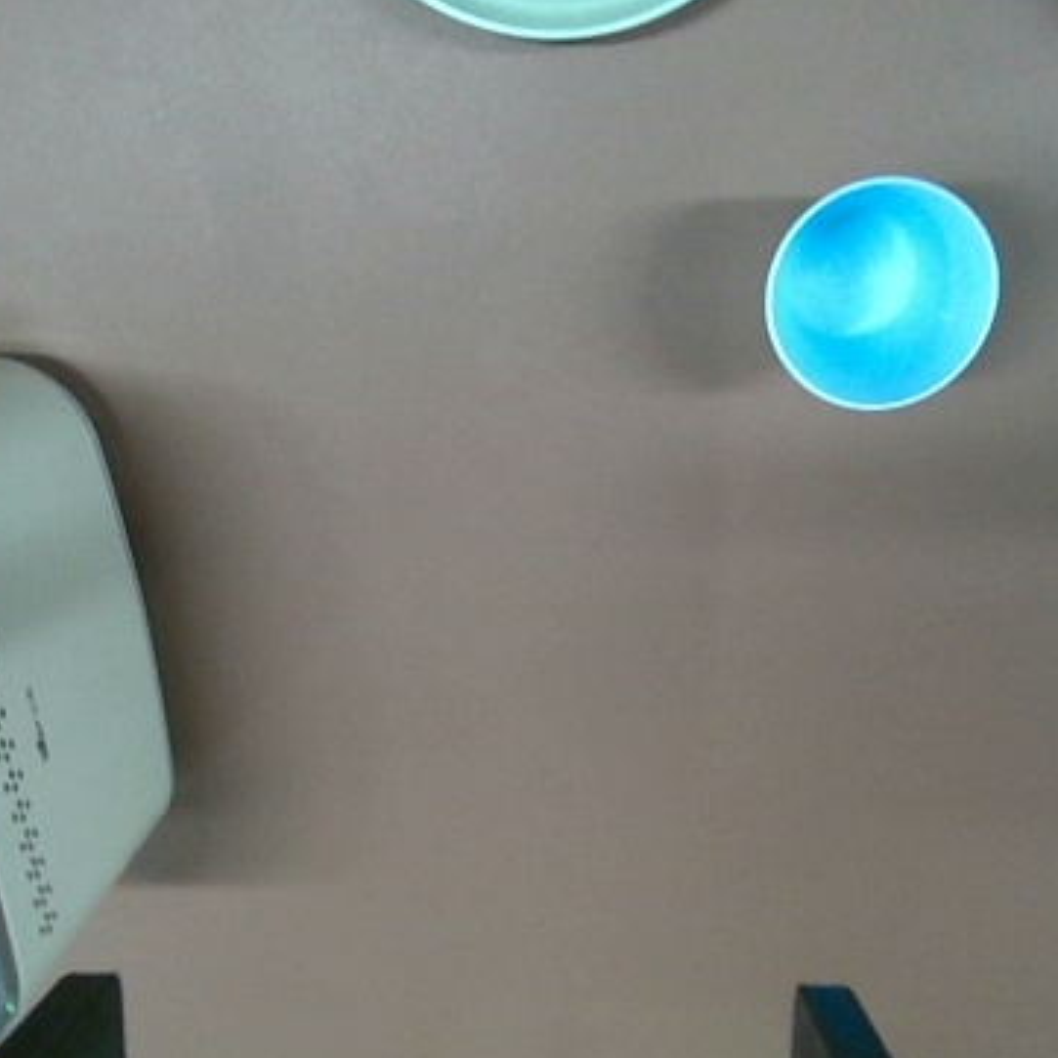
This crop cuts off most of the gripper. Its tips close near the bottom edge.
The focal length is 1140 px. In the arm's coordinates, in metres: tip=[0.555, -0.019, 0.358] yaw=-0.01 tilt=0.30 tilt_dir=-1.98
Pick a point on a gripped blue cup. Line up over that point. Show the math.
Gripped blue cup: pixel (883, 274)
Going straight down, the gripper lands at: (601, 465)
Error right in the image ≈ 0.112 m
Error up in the image ≈ 0.081 m
Image right, in the arm's axes = (cos(yaw), sin(yaw)) = (cos(-0.01), sin(-0.01)) = (1.000, -0.010)
Image up, in the arm's axes = (-sin(yaw), cos(yaw)) = (0.010, 1.000)
Move = error right · image right + error up · image up = 0.112 · (1.000, -0.010) + 0.081 · (0.010, 1.000) = (0.113, 0.080) m
Goal = tip + move = (0.555, -0.019) + (0.113, 0.080) = (0.668, 0.061) m
Length of the move = √(0.113² + 0.080²) = 0.138 m
Lined up already (within 0.02 m)? 0.138 ≥ 0.02, so no
